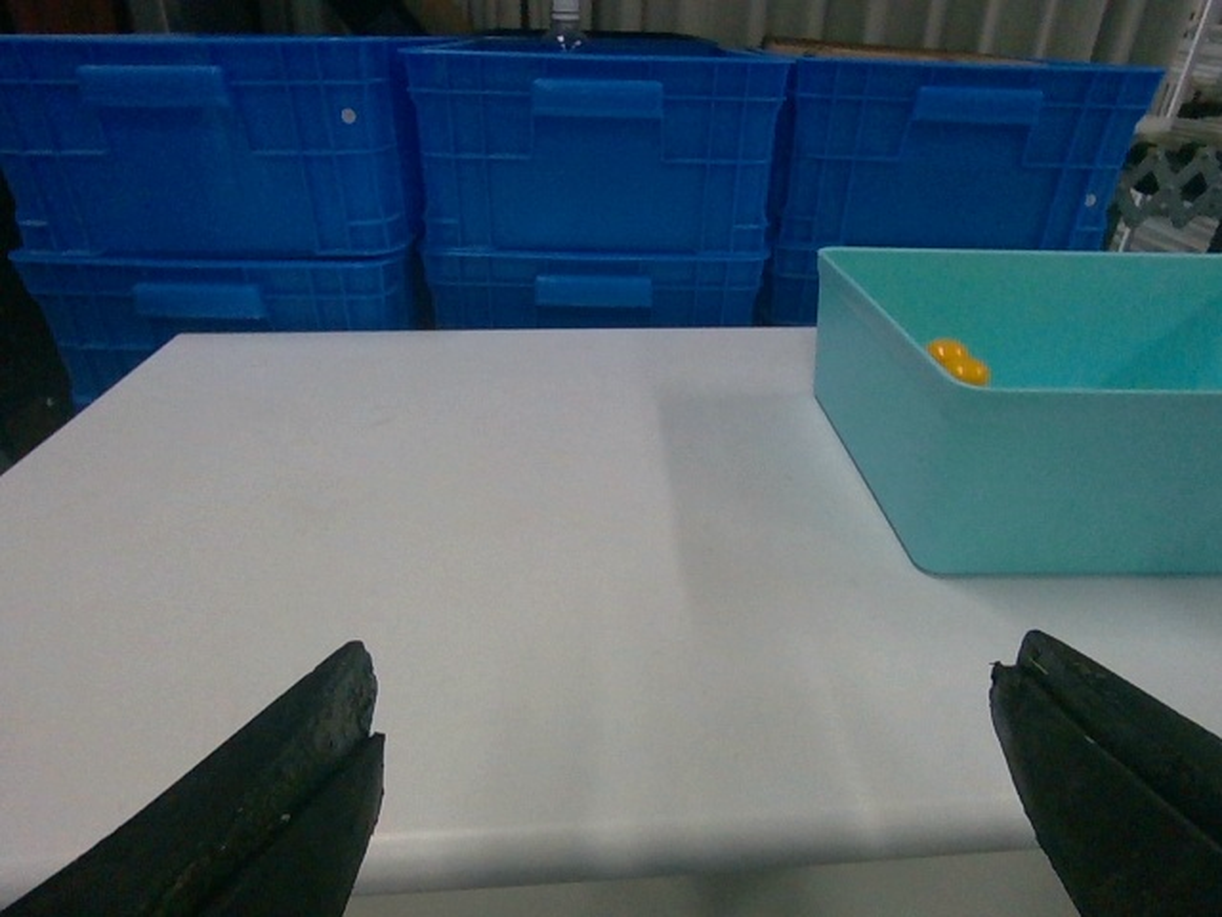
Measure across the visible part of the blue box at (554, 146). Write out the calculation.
Real span ≈ 28.6 cm
Endpoints: (421, 146), (772, 146)
Span in the image = 772 − 421 = 351 px
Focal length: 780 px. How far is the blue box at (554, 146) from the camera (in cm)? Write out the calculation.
Distance = focal length × real span ÷ span in the image = 780 × 28.6 ÷ 351 = 63.6 cm
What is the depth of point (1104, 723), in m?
0.083
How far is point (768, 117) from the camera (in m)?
0.626
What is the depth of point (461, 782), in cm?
26.4
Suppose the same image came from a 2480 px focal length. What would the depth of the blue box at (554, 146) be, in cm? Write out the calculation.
Distance = focal length × real span ÷ span in the image = 2480 × 28.6 ÷ 351 = 202.1 cm
